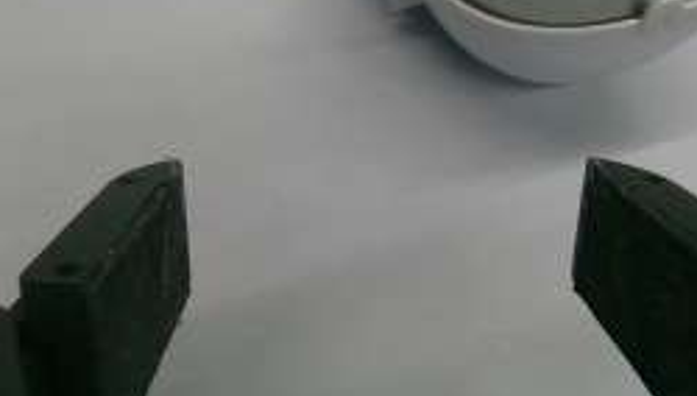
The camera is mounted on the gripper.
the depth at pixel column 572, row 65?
That's 0.147 m.
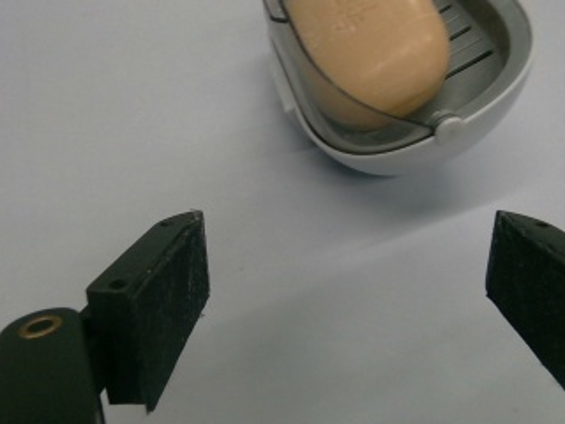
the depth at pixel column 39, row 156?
That's 0.182 m.
